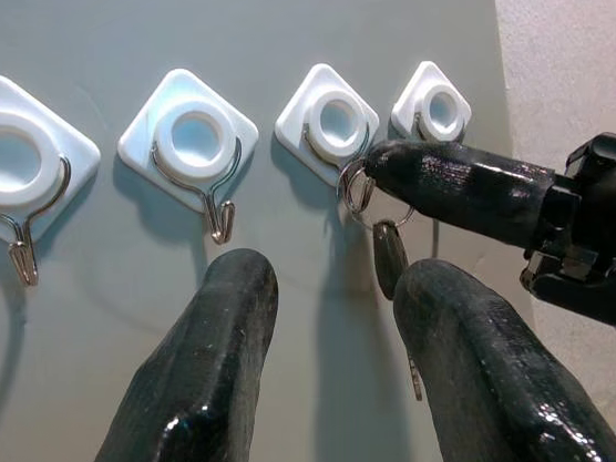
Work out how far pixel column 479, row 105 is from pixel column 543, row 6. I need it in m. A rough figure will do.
0.11 m or so.
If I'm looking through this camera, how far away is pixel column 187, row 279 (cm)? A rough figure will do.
Approximately 17 cm.
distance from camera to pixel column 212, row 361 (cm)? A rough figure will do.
6 cm, roughly.
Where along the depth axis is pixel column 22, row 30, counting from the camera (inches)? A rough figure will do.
Estimated at 6 in.
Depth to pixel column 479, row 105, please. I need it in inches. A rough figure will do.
Its depth is about 10 in.
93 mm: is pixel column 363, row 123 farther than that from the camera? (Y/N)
Y
